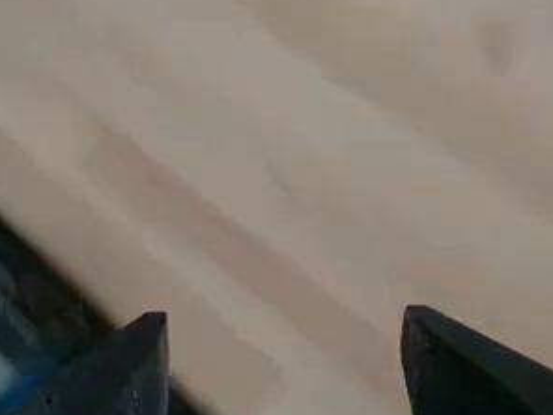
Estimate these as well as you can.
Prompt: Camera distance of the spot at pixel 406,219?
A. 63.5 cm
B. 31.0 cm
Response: B. 31.0 cm

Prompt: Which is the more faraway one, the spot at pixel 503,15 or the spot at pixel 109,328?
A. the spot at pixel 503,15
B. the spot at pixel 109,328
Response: B. the spot at pixel 109,328

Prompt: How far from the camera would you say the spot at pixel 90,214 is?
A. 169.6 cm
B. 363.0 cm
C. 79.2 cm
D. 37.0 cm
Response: D. 37.0 cm

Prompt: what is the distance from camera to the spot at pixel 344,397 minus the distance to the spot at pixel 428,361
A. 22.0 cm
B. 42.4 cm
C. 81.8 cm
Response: A. 22.0 cm

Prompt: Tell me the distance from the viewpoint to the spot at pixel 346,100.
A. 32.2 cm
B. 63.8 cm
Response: A. 32.2 cm

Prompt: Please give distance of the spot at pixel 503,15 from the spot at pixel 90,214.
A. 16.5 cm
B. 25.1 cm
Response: B. 25.1 cm

